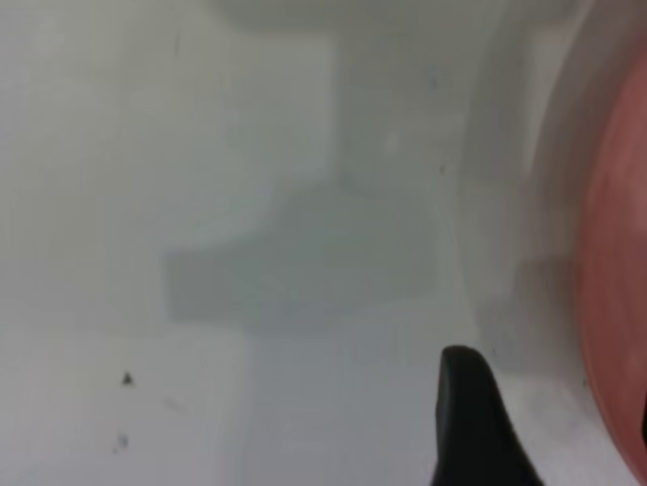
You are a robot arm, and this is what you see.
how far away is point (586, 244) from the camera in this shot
7 inches or so.

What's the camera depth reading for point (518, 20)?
Roughly 6 inches from the viewpoint.

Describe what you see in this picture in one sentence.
A pale, slightly marked surface with soft grey shadows fills most of the view, with part of a reddish, curved-edged object at the right and a dark gripper finger at the bottom.

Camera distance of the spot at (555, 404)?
It's roughly 7 inches from the lens.

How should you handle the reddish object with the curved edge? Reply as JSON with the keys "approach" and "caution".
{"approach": "Move in slowly and grip it gently by its curved edge", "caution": "Part of it is out of view, so get a fuller look before grasping"}

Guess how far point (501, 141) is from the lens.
About 6 inches from the camera.

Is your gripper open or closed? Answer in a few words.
It looks open.

